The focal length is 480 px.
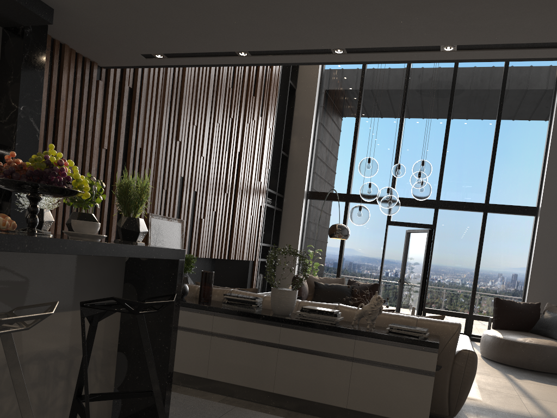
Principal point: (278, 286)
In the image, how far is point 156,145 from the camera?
5154 millimetres

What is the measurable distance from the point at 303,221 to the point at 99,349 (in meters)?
7.88

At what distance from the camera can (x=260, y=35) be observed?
3259 mm

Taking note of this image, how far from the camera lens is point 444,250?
29.7 ft

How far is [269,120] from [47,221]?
248 inches

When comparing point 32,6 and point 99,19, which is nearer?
point 32,6

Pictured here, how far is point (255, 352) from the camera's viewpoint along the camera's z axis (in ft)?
12.2

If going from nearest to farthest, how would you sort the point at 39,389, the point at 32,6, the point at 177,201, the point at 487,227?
the point at 39,389, the point at 32,6, the point at 177,201, the point at 487,227

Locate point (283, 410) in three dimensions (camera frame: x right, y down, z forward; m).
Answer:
(0.04, 0.94, 3.64)

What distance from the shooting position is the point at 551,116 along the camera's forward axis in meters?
8.31

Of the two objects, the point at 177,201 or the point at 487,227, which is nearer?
the point at 177,201

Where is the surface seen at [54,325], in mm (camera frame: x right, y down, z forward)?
(-915, 158, 1946)

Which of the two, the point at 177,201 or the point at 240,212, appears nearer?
the point at 177,201

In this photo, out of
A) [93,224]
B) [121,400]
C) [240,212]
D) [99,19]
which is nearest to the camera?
[93,224]

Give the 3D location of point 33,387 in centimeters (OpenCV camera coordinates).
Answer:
(-97, 40, 189)

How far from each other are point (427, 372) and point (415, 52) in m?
2.19

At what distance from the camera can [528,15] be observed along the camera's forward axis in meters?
2.63

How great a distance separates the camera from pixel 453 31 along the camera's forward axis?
9.54 ft

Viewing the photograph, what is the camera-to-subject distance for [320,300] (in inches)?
308

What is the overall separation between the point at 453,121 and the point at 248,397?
7405 millimetres

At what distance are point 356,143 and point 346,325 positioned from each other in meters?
6.66

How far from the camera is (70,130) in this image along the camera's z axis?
4009 mm

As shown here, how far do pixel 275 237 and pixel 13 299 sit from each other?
26.9 ft
